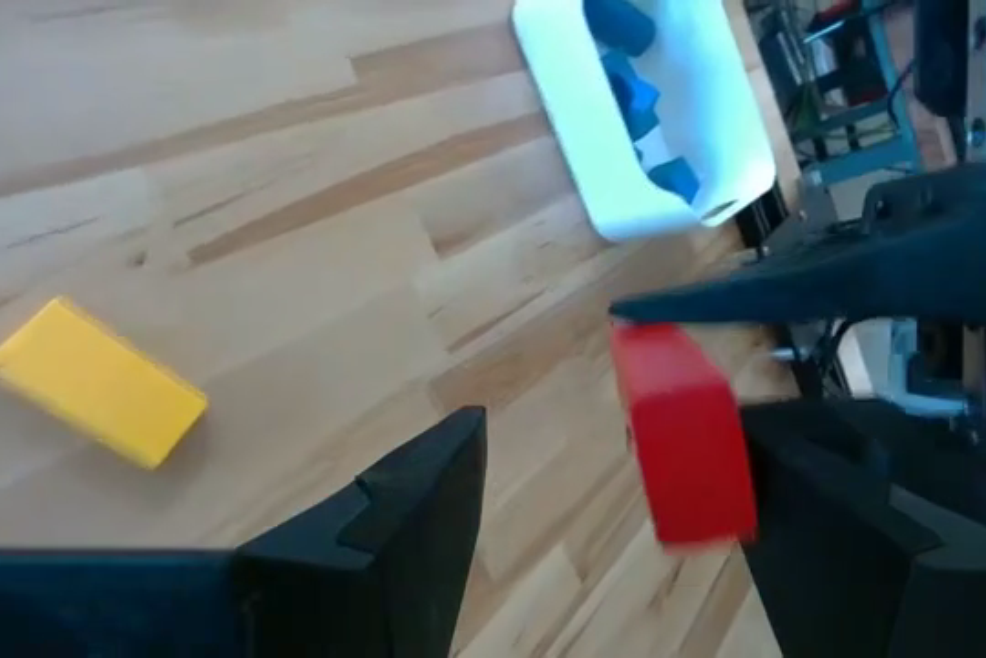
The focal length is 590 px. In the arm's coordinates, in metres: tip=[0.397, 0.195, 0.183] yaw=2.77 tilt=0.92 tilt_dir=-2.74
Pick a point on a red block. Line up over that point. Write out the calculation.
Red block: pixel (674, 386)
Going straight down, the gripper lands at: (262, 462)
Offset right in the picture: about -0.014 m (as if seen from straight overhead; perspective puts the point's pixel right of the landing spot)
Offset up in the picture: about 0.005 m
Picture right, in the arm's axes = (cos(yaw), sin(yaw)) = (cos(2.77), sin(2.77)) = (-0.932, 0.363)
Picture up, in the arm's axes = (-sin(yaw), cos(yaw)) = (-0.363, -0.932)
Move = offset right * picture right + offset up * picture up = -0.014 * (-0.932, 0.363) + 0.005 * (-0.363, -0.932) = (0.011, -0.010) m
New position = tip + move = (0.397, 0.195) + (0.011, -0.010) = (0.408, 0.185) m
Length of the move = sqrt(0.011^2 + (-0.010)^2) = 0.015 m
Lined up before the move (within 0.02 m)? 0.015 < 0.02, so yes
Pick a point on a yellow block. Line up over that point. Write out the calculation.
Yellow block: pixel (66, 364)
Going straight down, the gripper lands at: (262, 462)
Offset right in the picture: about -0.071 m
Offset up in the picture: about 0.030 m
Picture right, in the arm's axes = (cos(yaw), sin(yaw)) = (cos(2.77), sin(2.77)) = (-0.932, 0.363)
Picture up, in the arm's axes = (-sin(yaw), cos(yaw)) = (-0.363, -0.932)
Move = offset right * picture right + offset up * picture up = -0.071 * (-0.932, 0.363) + 0.030 * (-0.363, -0.932) = (0.055, -0.054) m
New position = tip + move = (0.397, 0.195) + (0.055, -0.054) = (0.452, 0.141) m
Length of the move = sqrt(0.055^2 + (-0.054)^2) = 0.077 m
Lined up before the move (within 0.02 m)? 0.077 >= 0.02, so no
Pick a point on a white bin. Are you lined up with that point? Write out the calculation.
White bin: pixel (711, 130)
Going straight down, the gripper lands at: (262, 462)
Offset right in the picture: about 0.288 m
Offset up in the picture: about 0.259 m
Picture right, in the arm's axes = (cos(yaw), sin(yaw)) = (cos(2.77), sin(2.77)) = (-0.932, 0.363)
Picture up, in the arm's axes = (-sin(yaw), cos(yaw)) = (-0.363, -0.932)
Move = offset right * picture right + offset up * picture up = 0.288 * (-0.932, 0.363) + 0.259 * (-0.363, -0.932) = (-0.362, -0.137) m
New position = tip + move = (0.397, 0.195) + (-0.362, -0.137) = (0.035, 0.058) m
Length of the move = sqrt((-0.362)^2 + (-0.137)^2) = 0.387 m
Lined up (within 0.02 m)? 0.387 >= 0.02, so no
